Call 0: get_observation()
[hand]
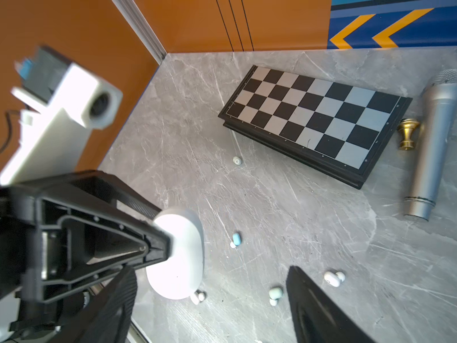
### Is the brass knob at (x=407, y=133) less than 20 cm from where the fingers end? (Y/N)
N

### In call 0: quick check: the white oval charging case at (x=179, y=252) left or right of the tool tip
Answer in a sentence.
With respect to the fingers, the white oval charging case at (x=179, y=252) is located on the left.

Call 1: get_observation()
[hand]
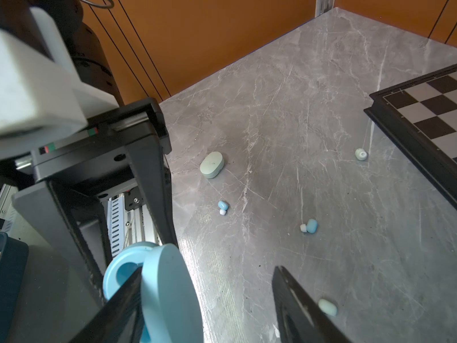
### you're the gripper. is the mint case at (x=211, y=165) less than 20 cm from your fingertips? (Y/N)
N

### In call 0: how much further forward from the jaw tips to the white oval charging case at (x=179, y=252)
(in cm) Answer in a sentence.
The gripper's remaining advance to be level with the white oval charging case at (x=179, y=252) is 2.9 cm.

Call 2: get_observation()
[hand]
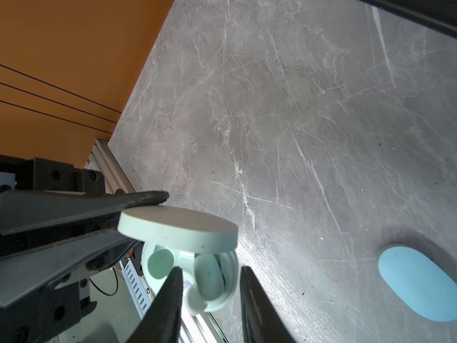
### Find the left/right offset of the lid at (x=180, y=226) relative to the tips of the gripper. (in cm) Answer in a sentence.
The TCP must translate sideways to align with the lid at (x=180, y=226), by 1.1 cm left.

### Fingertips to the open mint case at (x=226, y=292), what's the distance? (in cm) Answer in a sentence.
The distance separating the open mint case at (x=226, y=292) from the fingertips is 2.1 cm.

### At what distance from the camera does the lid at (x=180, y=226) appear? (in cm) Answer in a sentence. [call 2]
The camera sees the lid at (x=180, y=226) at a depth of 7.8 cm.

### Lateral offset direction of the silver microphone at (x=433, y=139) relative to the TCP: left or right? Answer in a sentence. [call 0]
For alignment with the silver microphone at (x=433, y=139), the direction of travel is right.

